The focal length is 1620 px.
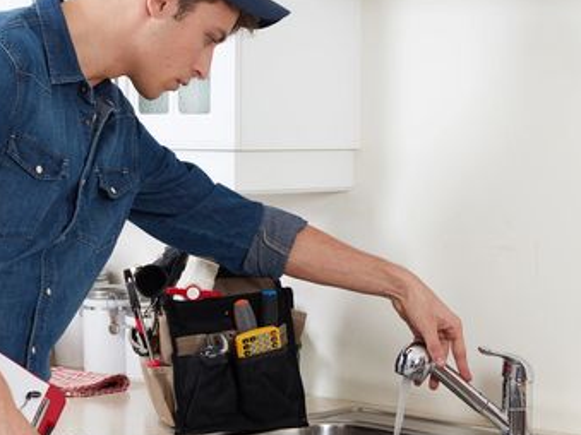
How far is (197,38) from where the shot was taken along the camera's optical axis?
215 cm

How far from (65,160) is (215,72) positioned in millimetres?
735

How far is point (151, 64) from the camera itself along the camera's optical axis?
2.13 metres

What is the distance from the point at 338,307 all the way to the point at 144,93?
103 centimetres

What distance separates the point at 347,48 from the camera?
9.79ft

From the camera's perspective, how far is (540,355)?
9.13 feet

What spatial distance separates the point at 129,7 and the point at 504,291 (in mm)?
1015

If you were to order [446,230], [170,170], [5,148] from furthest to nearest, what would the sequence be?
[446,230] > [170,170] > [5,148]

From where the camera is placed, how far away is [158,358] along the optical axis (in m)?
2.82

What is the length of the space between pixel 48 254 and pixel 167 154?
1.13 ft

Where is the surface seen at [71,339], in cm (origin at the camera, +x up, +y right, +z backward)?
(-26, -47, -347)

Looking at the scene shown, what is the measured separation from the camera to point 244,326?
2781mm

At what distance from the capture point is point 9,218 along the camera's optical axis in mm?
2078

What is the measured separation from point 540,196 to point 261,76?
1.73 feet

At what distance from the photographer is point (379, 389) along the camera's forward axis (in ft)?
9.94

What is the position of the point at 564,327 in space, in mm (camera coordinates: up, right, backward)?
(-188, 467, -2749)

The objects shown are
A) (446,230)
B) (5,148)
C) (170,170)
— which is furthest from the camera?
(446,230)

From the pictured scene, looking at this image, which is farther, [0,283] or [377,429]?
[377,429]

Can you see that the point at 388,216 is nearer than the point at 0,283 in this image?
No

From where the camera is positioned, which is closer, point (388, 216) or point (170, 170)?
point (170, 170)

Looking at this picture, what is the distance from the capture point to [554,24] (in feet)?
8.95

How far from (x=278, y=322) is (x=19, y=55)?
37.3 inches

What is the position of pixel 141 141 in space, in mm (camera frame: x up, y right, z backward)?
(112, -220, -2389)
